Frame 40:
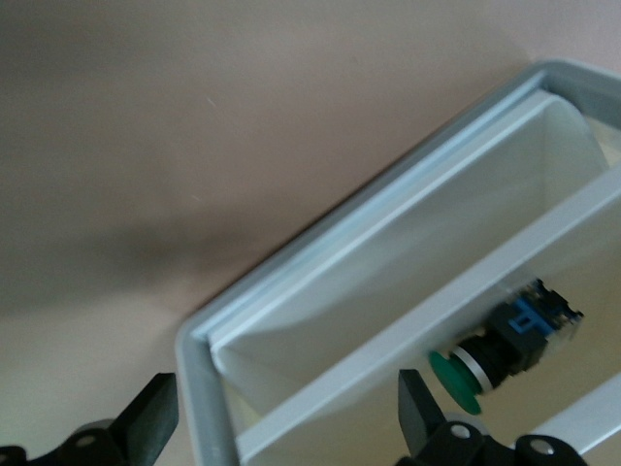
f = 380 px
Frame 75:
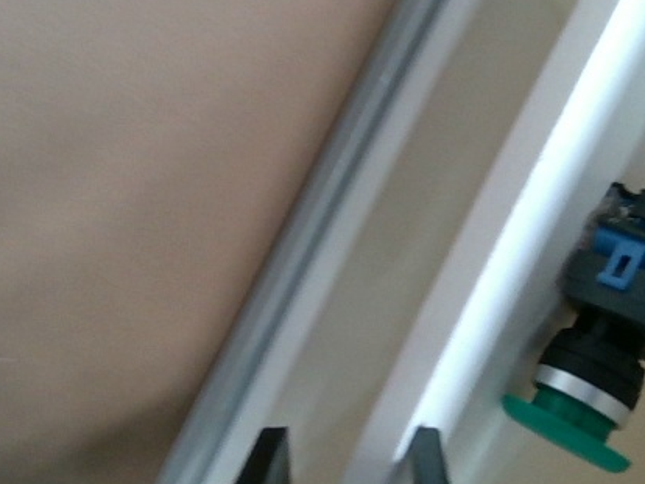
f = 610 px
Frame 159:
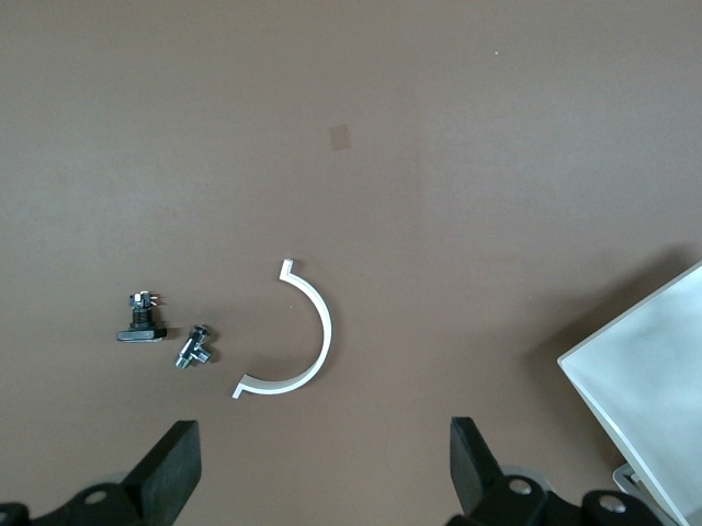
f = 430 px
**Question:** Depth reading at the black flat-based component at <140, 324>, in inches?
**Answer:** 21.5

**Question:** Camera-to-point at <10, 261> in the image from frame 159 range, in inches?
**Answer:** 22.1

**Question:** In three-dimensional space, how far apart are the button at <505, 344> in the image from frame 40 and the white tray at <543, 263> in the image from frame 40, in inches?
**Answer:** 1.7

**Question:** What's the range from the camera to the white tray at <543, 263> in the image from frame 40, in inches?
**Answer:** 7.1

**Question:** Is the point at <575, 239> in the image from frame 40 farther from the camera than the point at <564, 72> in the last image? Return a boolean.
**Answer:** False

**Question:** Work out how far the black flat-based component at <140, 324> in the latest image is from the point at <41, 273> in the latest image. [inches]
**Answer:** 6.2

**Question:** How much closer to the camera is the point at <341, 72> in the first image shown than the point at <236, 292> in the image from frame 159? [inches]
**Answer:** 14.9

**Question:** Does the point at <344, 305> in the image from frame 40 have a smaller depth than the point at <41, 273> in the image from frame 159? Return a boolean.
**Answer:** True

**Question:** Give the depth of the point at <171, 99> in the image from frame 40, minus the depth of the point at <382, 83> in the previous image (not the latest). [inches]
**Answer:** -1.6

